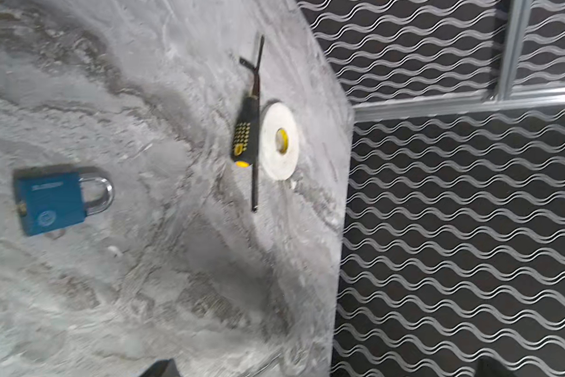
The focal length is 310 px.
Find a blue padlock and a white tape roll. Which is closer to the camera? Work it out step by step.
Blue padlock: pixel (52, 207), depth ~ 22.3 cm
White tape roll: pixel (280, 141), depth ~ 53.2 cm
Compare the depths: 22.3 < 53.2
Answer: blue padlock
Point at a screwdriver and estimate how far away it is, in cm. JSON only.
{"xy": [246, 139], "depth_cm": 41.7}
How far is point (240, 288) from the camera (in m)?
0.44
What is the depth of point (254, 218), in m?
0.47
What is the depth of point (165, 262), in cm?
32.7
